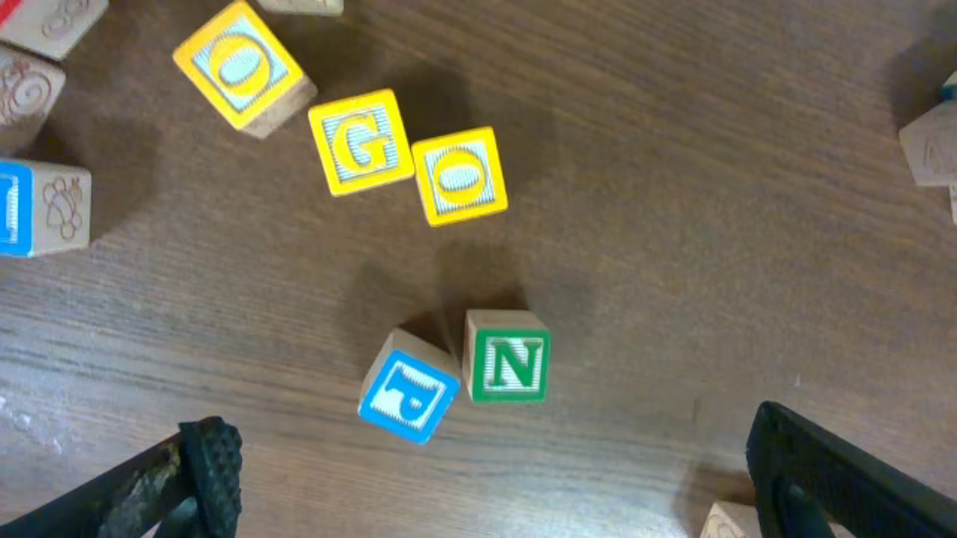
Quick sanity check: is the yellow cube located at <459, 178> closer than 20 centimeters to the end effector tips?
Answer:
Yes.
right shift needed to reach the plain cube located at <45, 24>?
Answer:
No.
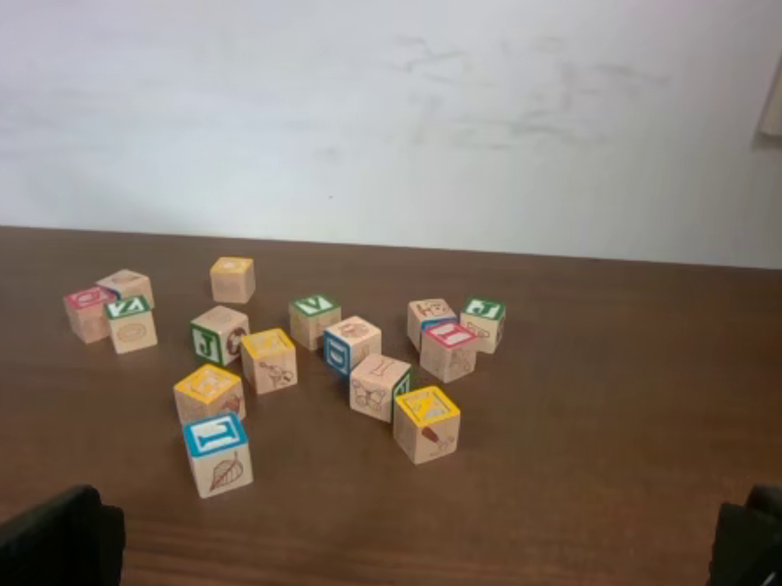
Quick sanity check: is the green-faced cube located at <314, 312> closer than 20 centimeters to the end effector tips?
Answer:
No.
